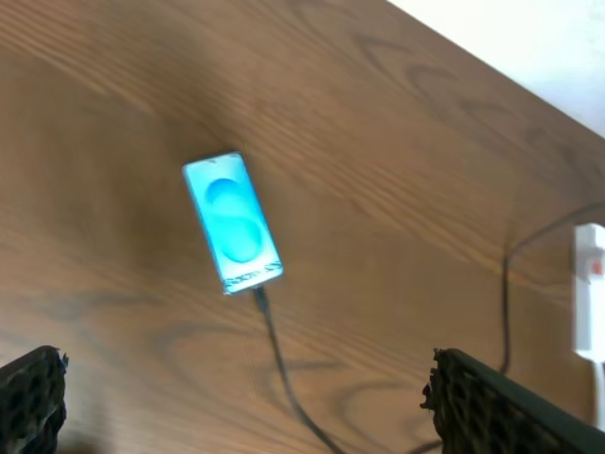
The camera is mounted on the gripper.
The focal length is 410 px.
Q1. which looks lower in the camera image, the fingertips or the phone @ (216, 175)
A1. the fingertips

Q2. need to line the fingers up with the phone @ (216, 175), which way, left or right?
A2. left

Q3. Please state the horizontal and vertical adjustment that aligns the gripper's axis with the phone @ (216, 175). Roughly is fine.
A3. left: 3 cm, down: 7 cm

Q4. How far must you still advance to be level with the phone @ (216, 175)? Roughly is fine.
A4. 35 cm

